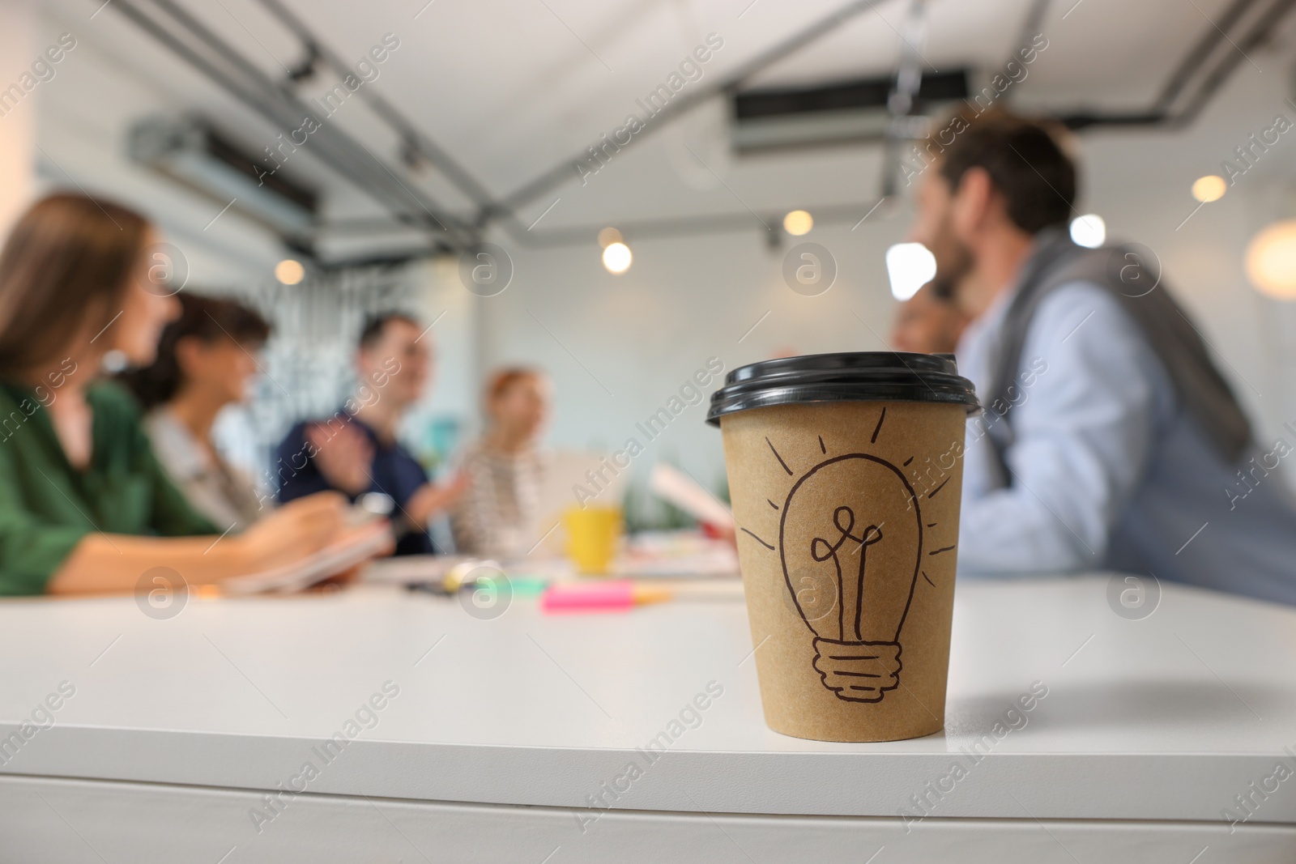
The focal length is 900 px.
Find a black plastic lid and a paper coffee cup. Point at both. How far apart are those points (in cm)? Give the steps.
Black plastic lid: pixel (844, 382), depth ≈ 28.0 cm
Paper coffee cup: pixel (848, 535), depth ≈ 28.0 cm
Gap in the image plane ≈ 4.8 cm
Depth gap = 28.0 - 28.0 = 0.0 cm
Distance = sqrt(gap in the image plane^2 + depth gap^2) = sqrt(4.8^2 + 0.0^2) = 4.8 cm
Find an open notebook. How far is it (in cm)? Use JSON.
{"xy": [317, 563], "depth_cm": 71.4}
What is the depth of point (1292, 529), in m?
0.79
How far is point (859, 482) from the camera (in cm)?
28.0
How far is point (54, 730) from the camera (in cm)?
31.0
